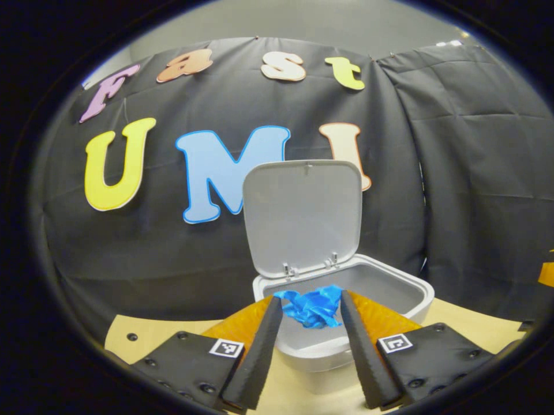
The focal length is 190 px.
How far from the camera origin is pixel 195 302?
21.98 inches

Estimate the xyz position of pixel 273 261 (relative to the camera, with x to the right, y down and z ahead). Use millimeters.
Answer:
(-7, 104, 303)

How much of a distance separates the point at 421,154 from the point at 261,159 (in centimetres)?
78.1

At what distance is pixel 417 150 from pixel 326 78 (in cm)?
64.8

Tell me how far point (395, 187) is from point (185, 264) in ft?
3.096

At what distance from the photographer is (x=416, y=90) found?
60.5 cm

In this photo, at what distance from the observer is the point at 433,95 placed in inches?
20.52

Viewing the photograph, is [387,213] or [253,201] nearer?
[253,201]

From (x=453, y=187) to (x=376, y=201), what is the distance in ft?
1.330

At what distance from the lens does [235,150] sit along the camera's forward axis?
0.613 metres

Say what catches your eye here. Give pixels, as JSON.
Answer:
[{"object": "bin", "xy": [341, 337]}, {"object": "crumpled paper", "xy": [310, 306]}]

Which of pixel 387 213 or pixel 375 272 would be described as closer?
pixel 375 272

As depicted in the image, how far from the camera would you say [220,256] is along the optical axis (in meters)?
0.597

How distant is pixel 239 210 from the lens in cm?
62.1

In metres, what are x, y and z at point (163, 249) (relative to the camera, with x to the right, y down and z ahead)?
(-0.396, 0.158, 0.536)

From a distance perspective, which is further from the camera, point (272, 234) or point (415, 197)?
point (415, 197)

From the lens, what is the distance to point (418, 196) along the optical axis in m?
0.718

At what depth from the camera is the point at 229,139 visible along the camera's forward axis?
1.988 ft
